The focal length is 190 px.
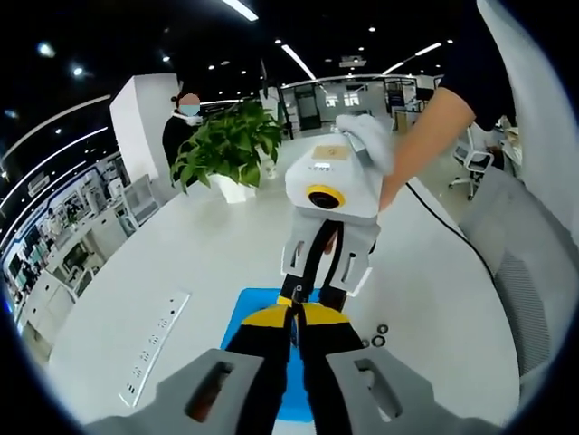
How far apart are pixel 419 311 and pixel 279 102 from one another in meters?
1.953

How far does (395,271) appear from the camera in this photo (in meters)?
0.278

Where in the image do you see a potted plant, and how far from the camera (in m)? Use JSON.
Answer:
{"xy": [231, 144], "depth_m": 0.477}

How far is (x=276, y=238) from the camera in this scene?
1.418ft

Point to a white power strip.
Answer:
(153,358)

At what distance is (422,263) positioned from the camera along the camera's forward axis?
10.72 inches

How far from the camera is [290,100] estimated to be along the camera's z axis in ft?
17.172

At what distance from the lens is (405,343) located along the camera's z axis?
17.4 cm

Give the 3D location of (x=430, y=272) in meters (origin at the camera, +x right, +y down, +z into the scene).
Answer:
(0.230, 0.090, 0.251)

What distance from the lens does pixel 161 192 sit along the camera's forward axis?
2393 mm

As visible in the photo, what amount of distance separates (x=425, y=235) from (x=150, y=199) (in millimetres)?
2621

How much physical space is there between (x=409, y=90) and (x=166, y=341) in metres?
6.766

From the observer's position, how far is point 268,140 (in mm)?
535

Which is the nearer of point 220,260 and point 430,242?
point 430,242

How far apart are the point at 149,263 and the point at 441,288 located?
70.0cm

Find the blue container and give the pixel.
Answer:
(250,309)

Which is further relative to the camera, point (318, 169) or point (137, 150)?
point (137, 150)

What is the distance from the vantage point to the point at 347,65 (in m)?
4.114

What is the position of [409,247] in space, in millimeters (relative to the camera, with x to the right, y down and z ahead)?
(220, 55, 311)

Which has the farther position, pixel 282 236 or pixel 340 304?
pixel 282 236
